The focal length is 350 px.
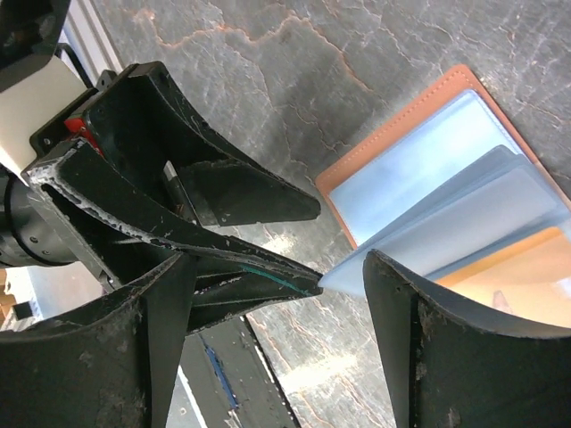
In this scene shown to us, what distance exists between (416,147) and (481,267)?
0.070m

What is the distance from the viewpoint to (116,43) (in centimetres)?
35.9

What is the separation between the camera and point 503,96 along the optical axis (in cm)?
16.4

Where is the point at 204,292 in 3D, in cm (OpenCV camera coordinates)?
(-3.7, 3.5, 16.1)

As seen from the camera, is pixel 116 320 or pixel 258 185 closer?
pixel 116 320

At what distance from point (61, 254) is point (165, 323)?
0.090 meters

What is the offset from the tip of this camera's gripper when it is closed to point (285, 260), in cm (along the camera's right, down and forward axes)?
(0.3, 0.3, 1.1)

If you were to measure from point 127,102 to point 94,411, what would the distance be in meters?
0.137

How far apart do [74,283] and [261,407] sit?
1.161ft

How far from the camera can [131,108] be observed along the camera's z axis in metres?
0.167

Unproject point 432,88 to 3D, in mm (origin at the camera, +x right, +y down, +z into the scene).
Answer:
(77, -66, 180)

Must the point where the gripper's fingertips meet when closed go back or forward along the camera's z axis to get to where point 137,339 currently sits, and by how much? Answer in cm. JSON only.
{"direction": "back", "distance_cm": 6.1}

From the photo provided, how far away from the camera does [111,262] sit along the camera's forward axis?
0.135 m

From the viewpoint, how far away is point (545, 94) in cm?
15.5

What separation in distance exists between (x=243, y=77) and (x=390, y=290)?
8.10 inches

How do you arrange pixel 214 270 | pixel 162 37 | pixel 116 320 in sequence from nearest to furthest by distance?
pixel 116 320, pixel 214 270, pixel 162 37

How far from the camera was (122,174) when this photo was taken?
0.510 feet

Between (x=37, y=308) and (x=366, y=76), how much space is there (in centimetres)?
67.6

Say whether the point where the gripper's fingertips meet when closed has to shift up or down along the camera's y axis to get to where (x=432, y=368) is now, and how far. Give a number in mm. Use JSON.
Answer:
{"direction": "down", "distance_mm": 19}

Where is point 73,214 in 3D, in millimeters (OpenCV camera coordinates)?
(-72, 0, 119)

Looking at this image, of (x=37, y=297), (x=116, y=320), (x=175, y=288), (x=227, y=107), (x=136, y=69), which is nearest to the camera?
(x=116, y=320)

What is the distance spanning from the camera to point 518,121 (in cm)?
16.2

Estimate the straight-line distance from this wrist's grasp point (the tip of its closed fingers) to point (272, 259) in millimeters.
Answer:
7

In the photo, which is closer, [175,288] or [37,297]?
[175,288]

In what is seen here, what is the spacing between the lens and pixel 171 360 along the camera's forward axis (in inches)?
4.50

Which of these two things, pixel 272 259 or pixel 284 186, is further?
pixel 284 186

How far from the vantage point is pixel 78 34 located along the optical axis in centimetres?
40.2
